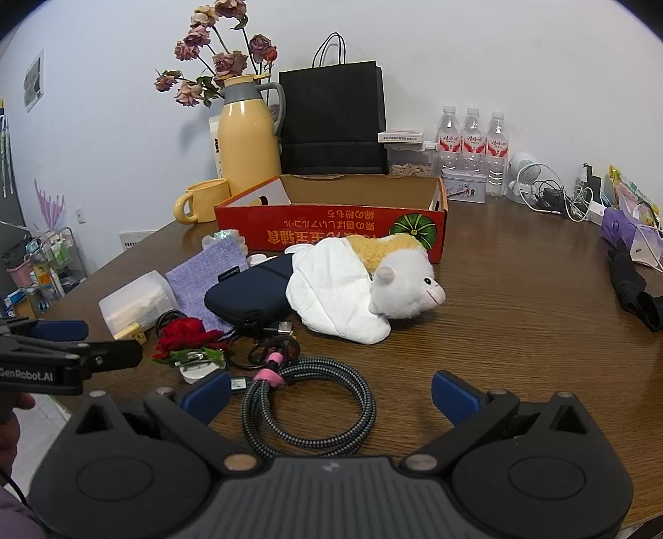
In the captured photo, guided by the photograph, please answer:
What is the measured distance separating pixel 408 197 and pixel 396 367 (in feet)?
1.348

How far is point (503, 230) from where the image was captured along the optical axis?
0.478 m

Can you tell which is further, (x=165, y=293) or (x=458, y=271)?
(x=458, y=271)

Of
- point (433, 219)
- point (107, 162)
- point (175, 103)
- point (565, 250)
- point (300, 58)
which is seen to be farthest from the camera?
point (107, 162)

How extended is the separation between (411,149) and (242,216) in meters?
0.411

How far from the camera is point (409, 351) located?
0.248 meters

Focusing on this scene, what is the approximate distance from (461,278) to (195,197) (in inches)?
20.85

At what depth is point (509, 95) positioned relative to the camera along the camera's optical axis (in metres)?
0.559

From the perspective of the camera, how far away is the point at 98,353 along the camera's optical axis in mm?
134

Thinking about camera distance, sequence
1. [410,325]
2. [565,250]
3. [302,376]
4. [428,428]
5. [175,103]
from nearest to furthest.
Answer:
[428,428]
[302,376]
[410,325]
[565,250]
[175,103]

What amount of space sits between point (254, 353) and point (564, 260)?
1.501 feet

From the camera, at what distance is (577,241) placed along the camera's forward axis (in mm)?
439

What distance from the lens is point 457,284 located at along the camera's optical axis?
332mm

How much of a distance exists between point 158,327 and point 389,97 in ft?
2.457

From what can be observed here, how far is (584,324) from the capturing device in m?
0.251

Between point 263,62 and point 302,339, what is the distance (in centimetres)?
66.1

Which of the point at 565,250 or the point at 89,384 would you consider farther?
the point at 565,250

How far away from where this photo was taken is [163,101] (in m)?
0.807

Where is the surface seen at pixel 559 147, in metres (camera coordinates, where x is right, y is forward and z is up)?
(0.605, 0.579, 0.403)

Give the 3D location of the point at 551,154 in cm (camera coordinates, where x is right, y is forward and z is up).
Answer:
(58.4, 59.8, 38.5)

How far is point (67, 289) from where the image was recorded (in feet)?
4.381

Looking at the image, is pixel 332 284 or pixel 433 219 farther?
pixel 433 219

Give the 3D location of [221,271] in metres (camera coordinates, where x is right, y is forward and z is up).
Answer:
(-0.129, 0.342, 0.032)
